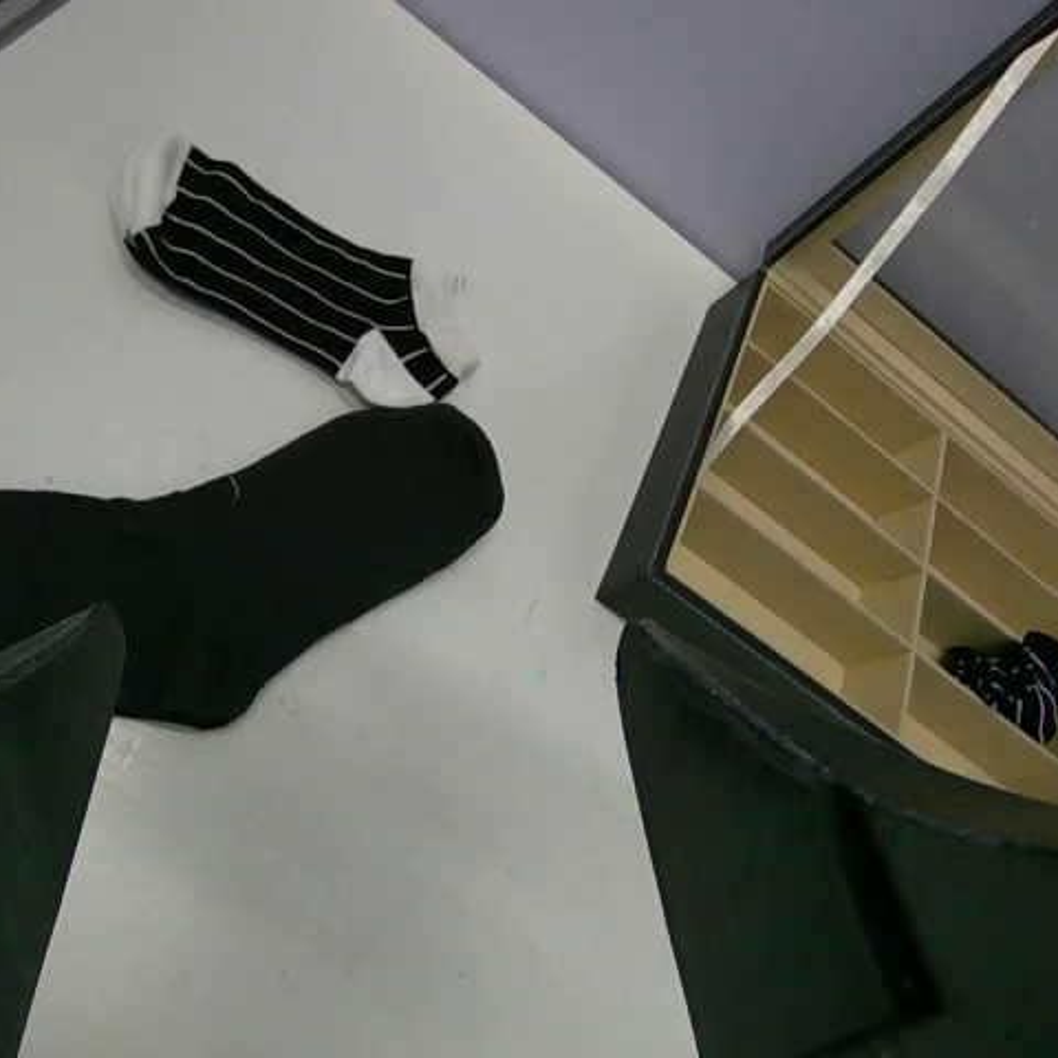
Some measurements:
For someone facing the lens head-on, which arm, right or left, could reach the striped sock near (358, 314) without crossing their body?
right

Pushed sideways the short way to the frame's border, which border does the black sock near (225, 574) hit, left or right?
left

